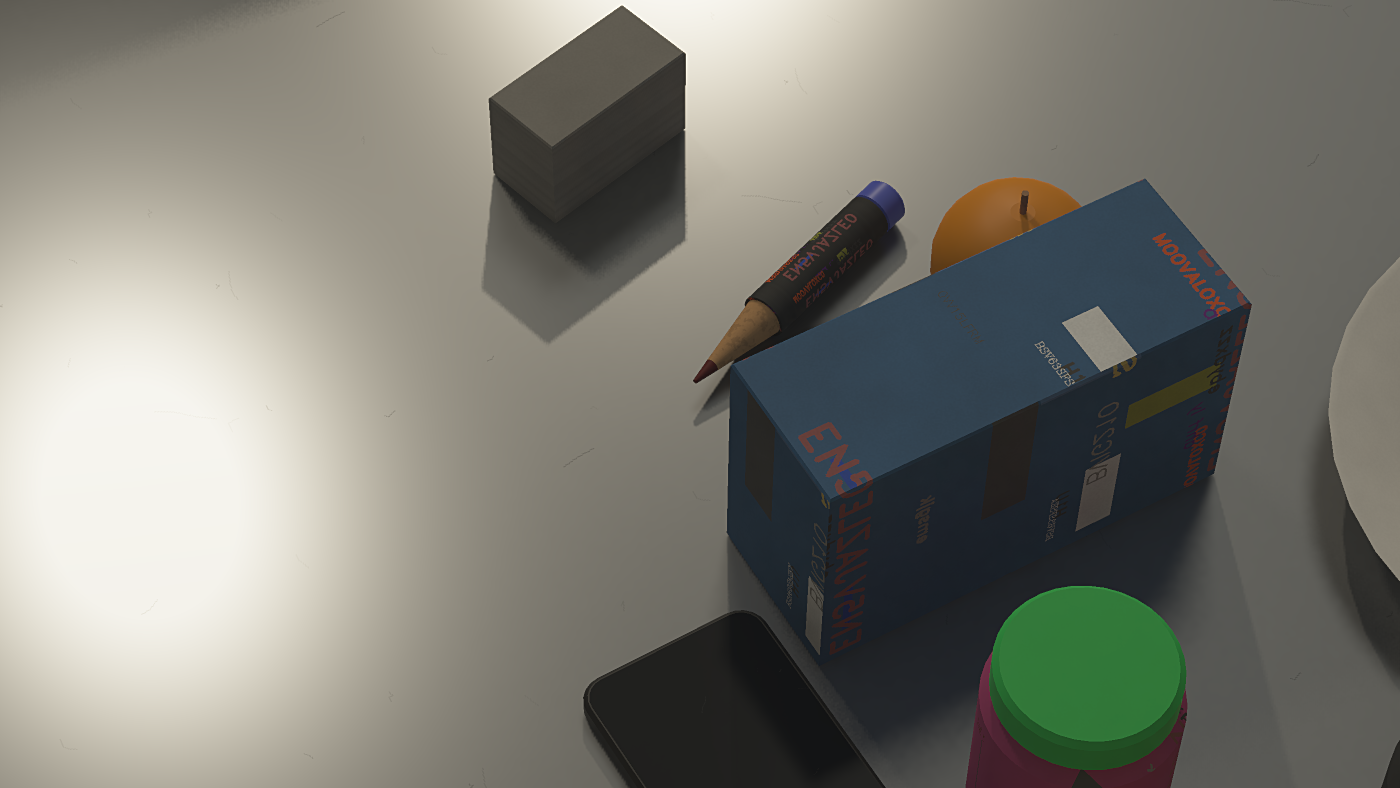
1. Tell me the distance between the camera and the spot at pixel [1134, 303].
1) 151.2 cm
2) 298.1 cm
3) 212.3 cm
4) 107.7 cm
4
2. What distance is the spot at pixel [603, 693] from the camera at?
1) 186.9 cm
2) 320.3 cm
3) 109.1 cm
3
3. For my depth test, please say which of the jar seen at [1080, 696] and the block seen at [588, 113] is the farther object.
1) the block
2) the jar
1
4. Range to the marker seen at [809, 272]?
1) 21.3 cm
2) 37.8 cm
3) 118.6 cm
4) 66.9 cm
3
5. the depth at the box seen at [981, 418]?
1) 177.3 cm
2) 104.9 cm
2
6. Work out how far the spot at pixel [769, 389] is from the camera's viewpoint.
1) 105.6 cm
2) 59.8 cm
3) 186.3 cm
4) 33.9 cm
1
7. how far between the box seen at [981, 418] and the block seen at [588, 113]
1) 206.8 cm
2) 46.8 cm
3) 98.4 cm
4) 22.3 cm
4
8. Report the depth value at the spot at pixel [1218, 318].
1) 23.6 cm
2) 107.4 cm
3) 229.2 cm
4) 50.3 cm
2
